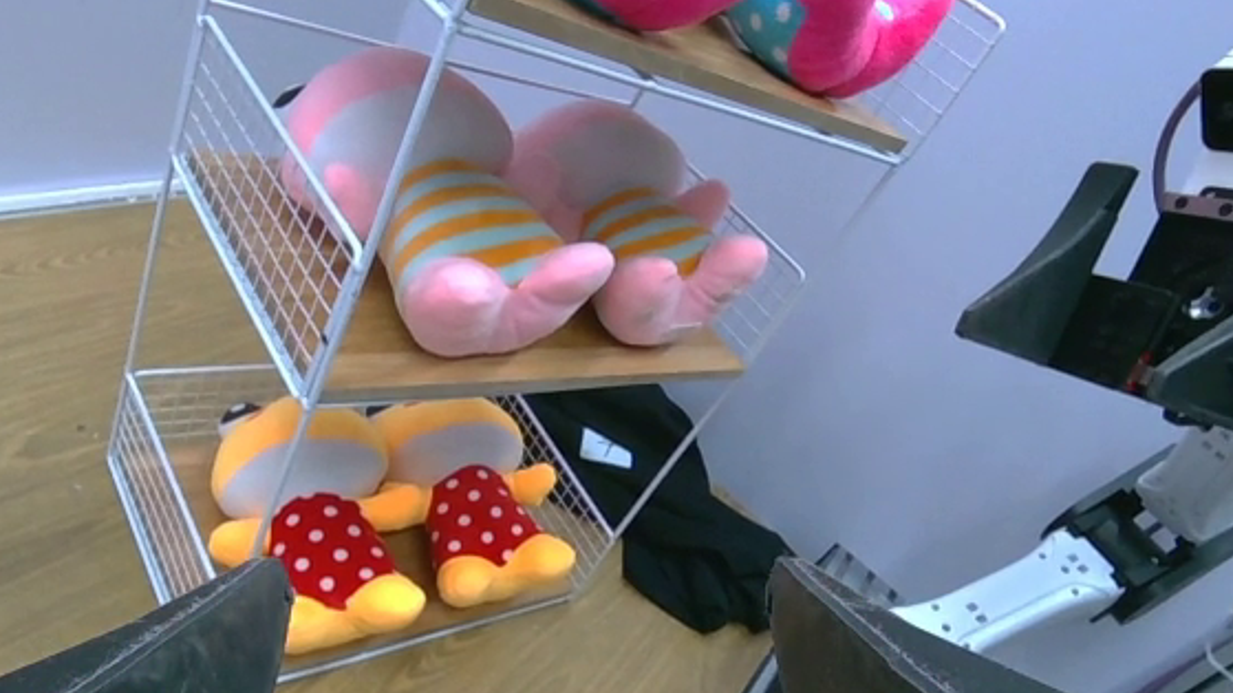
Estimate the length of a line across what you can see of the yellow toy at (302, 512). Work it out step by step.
Physical span ≈ 16.2 cm
Edge pixels: (278, 403), (333, 644)
Span in pixels = √((333 − 278)² + (644 − 403)²) = 247 px
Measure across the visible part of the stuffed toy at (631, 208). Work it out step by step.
Physical span ≈ 15.0 cm
Edge pixels: (560, 108), (709, 319)
Span in pixels = √((709 − 560)² + (319 − 108)²) = 258 px
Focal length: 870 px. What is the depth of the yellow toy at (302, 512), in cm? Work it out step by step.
Distance from the camera = focal length × physical span ÷ span in pixels = 870 × 16.2 ÷ 247 = 57.1 cm
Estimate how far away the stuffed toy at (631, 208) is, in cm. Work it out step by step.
Distance from the camera = focal length × physical span ÷ span in pixels = 870 × 15.0 ÷ 258 = 50.6 cm
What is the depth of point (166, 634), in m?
0.105
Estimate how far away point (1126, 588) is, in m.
0.628
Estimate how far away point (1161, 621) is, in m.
0.750
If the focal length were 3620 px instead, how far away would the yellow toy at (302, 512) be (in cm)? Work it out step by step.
Distance from the camera = focal length × physical span ÷ span in pixels = 3620 × 16.2 ÷ 247 = 237.4 cm
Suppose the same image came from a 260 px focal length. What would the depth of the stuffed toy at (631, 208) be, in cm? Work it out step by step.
Distance from the camera = focal length × physical span ÷ span in pixels = 260 × 15.0 ÷ 258 = 15.1 cm
